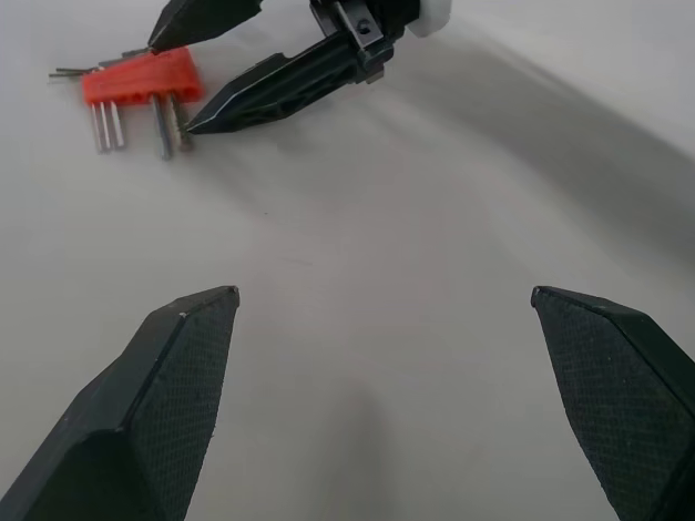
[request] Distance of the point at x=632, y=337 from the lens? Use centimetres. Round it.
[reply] Estimated at 7cm.
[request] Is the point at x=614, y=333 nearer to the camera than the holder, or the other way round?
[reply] The point at x=614, y=333.
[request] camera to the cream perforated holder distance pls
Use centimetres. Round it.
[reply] I can't answer that: there isn't a cream perforated holder in the photo.
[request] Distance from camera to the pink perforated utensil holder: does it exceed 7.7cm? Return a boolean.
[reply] I can't answer that: there isn't a pink perforated utensil holder in the photo.
